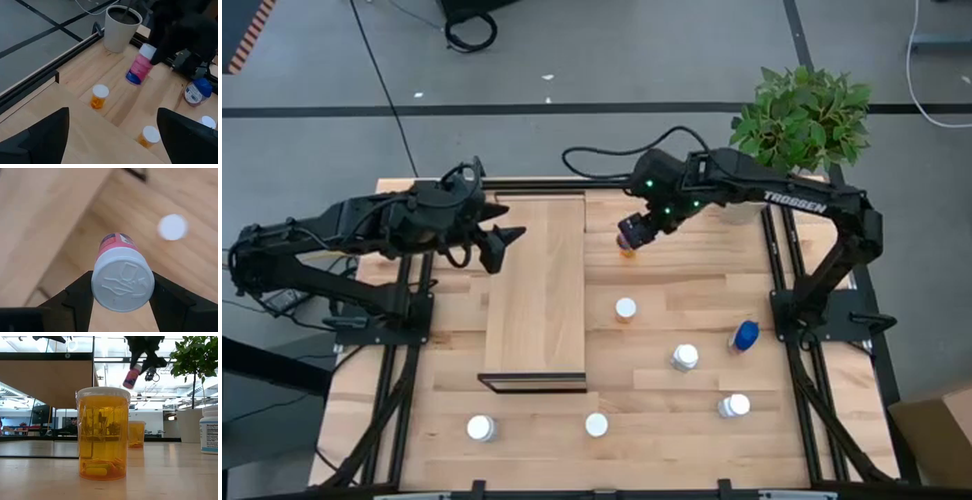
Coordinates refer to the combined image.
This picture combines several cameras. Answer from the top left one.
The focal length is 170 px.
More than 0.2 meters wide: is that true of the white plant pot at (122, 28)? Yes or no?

no

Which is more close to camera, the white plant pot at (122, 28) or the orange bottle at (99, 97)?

orange bottle

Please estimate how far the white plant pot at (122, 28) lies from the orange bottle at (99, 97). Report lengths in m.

0.28

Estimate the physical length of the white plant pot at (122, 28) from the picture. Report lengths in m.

0.17

